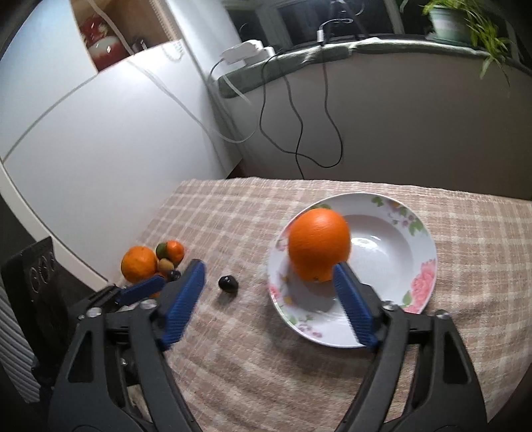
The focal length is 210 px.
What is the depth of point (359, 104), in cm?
43.5
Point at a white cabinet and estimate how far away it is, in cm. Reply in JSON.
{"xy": [100, 140], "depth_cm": 33.8}
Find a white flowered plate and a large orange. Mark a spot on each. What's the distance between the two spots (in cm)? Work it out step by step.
White flowered plate: at (396, 253), depth ≈ 18.8 cm
Large orange: at (318, 244), depth ≈ 17.5 cm
Gap across the image ≈ 9.7 cm
Depth gap = 18.8 − 17.5 = 1.3 cm
Total distance = √(gap across the image² + depth gap²) = √(9.7² + 1.3²) = 9.8 cm
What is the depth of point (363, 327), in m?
0.07
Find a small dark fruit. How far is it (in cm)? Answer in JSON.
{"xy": [228, 282], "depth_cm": 23.5}
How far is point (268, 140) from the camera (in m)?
0.64
